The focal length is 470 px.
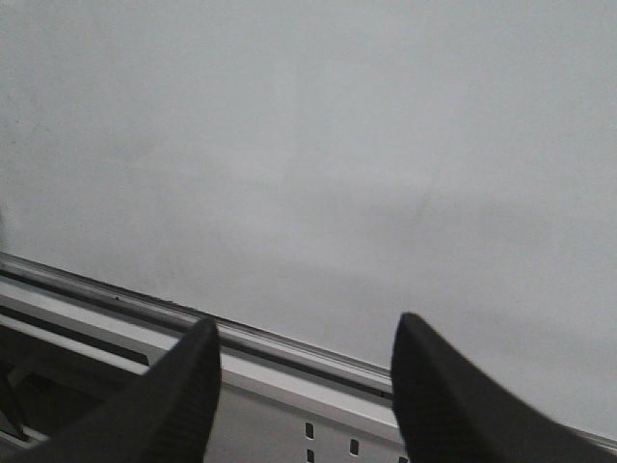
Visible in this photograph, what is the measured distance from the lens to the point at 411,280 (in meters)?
0.27

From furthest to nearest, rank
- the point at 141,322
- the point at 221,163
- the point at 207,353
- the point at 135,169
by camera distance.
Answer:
the point at 141,322
the point at 135,169
the point at 221,163
the point at 207,353

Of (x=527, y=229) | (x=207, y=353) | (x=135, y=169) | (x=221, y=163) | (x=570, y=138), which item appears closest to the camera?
(x=207, y=353)

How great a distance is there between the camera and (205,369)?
0.316 ft

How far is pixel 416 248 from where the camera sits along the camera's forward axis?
0.836ft

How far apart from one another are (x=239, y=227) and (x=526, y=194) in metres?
0.16

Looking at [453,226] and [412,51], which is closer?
[412,51]

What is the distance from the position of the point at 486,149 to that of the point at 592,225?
59mm

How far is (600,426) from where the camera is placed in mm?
280

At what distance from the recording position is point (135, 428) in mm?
69

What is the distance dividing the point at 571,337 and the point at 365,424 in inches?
6.68

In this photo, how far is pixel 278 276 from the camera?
305 mm

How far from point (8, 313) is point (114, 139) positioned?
12.23 inches

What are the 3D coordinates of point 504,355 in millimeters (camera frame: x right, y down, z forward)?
(111, 77, 275)

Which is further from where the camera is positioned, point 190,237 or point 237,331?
point 237,331

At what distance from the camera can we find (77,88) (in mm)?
279

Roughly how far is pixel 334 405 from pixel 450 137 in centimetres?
23.0

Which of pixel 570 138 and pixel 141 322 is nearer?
pixel 570 138

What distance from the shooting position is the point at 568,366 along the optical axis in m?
0.26

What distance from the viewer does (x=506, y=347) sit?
10.67 inches

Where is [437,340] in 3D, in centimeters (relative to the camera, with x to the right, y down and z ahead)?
(2.6, 2.4, 9.7)

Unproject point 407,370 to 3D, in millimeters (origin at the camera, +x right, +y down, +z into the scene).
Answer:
(21, 33, 104)

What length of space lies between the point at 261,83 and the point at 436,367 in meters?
0.18
